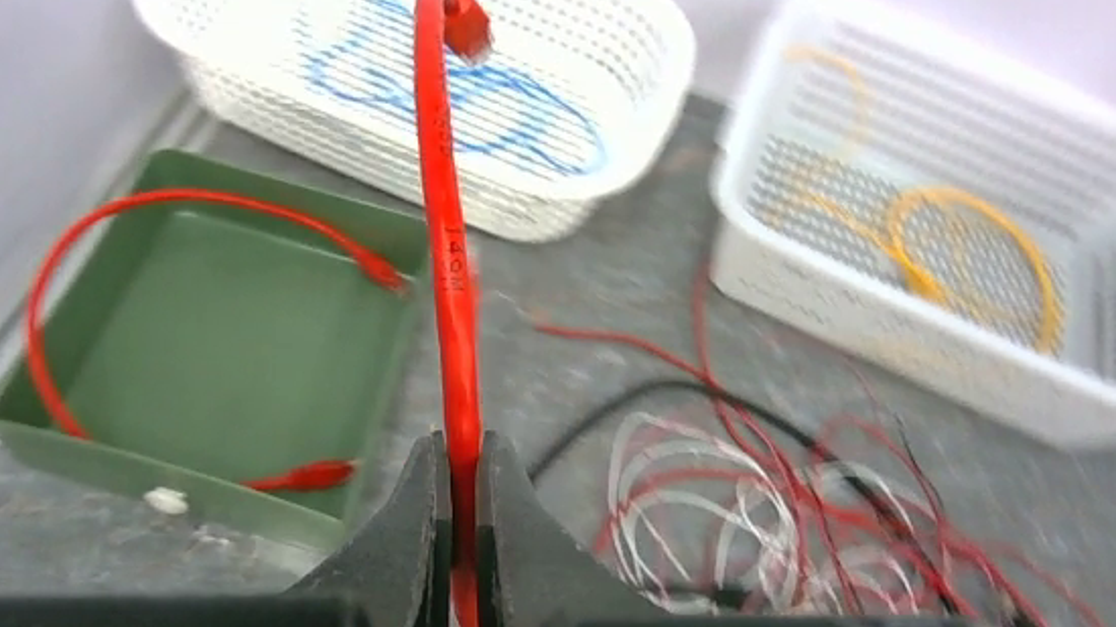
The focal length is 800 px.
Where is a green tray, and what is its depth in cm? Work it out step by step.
Position in the image: (226, 350)
Edges: (66, 295), (393, 392)
Span in the image = √((393 − 66)² + (392 − 295)²) = 341 px
Real span ≈ 19.3 cm
Depth = focal length × real span ÷ span in the image = 800 × 19.3 ÷ 341 = 45.3 cm
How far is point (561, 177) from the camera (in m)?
0.584
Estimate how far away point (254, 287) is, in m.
0.508
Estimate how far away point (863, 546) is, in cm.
48.5
